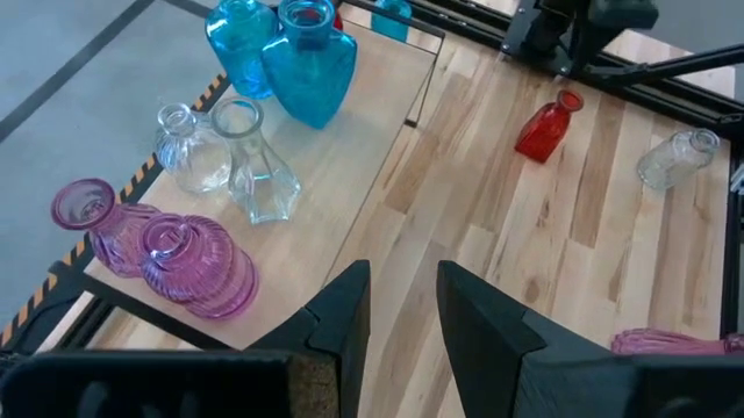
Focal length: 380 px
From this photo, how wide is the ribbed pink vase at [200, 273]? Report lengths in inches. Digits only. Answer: 2.3
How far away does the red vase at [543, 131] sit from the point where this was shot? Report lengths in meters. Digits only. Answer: 0.553
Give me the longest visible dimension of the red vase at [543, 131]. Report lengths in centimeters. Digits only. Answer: 11.3
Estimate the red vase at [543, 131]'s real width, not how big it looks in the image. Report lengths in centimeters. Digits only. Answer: 5.1
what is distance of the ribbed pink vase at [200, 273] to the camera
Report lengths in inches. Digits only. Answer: 9.6
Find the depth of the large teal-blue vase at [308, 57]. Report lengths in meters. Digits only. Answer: 0.331
